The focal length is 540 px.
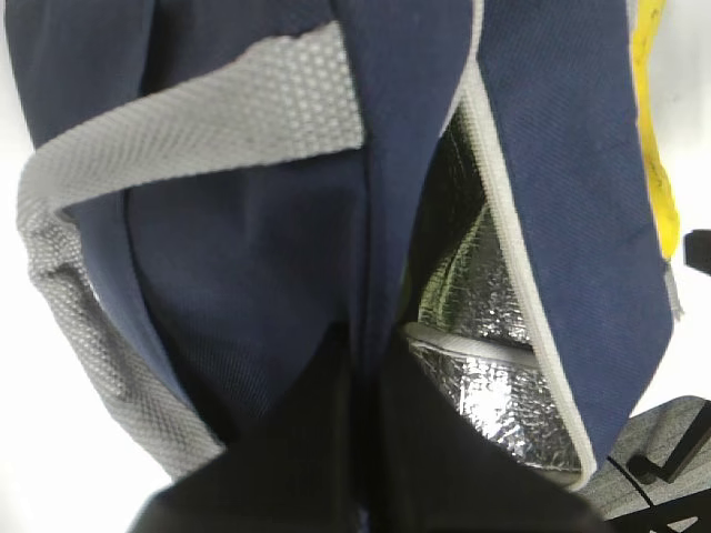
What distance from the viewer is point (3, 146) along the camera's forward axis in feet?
1.014

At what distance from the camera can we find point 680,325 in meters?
0.436

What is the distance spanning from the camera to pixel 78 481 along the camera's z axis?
0.351 meters

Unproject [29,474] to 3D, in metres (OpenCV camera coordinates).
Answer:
(-0.203, 0.141, 0.343)

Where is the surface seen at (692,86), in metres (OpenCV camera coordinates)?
(0.245, -0.118, 0.401)

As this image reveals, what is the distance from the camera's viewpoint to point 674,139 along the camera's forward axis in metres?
0.405

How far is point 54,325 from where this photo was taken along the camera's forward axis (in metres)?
0.331

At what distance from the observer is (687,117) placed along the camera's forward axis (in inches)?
15.92

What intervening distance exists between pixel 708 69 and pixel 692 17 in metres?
0.039

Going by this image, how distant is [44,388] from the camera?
33.6 centimetres

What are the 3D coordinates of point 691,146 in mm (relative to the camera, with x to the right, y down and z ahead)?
(250, -76, 410)

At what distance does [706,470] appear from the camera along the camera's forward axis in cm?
153.5

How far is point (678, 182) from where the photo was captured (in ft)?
1.354
